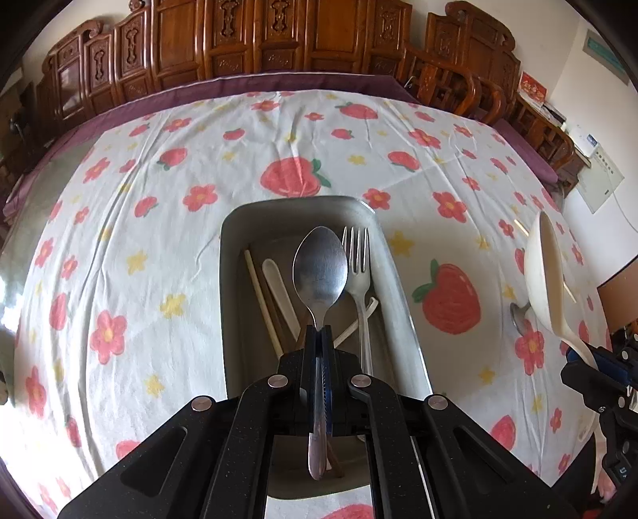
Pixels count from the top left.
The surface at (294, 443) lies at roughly 15.0 centimetres from the camera.
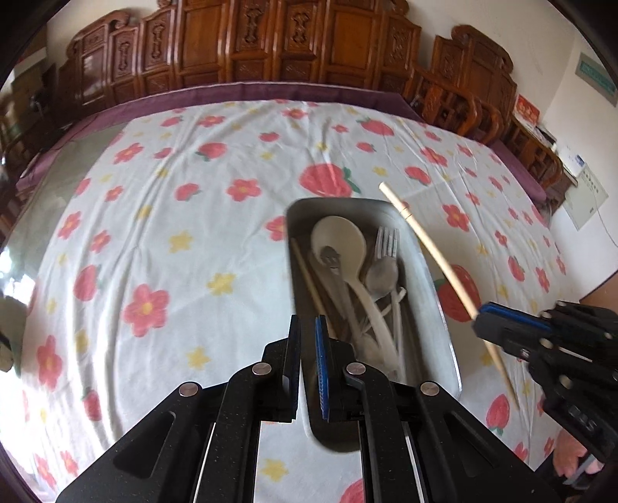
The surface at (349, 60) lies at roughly 79.6 centimetres from the camera.
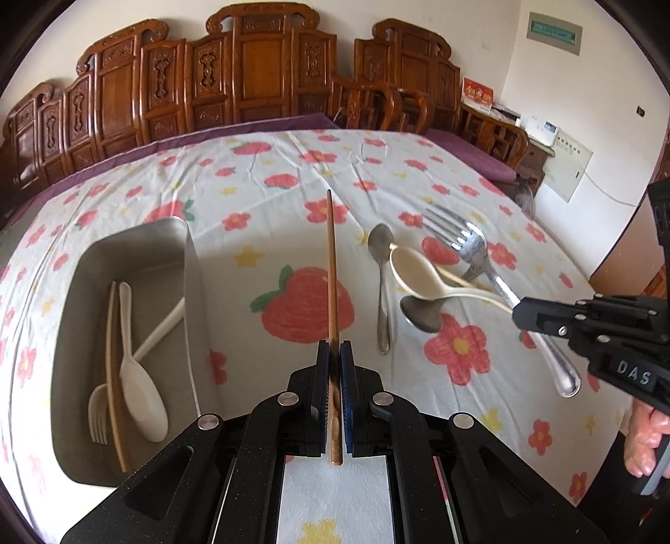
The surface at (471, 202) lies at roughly 39.3 centimetres from the camera.
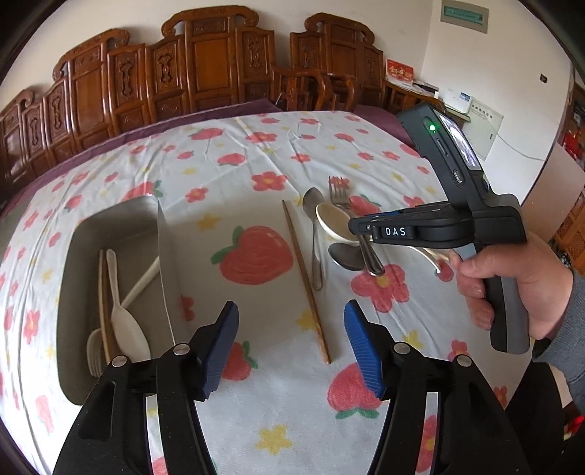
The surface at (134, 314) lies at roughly 17.4 centimetres from the camera.
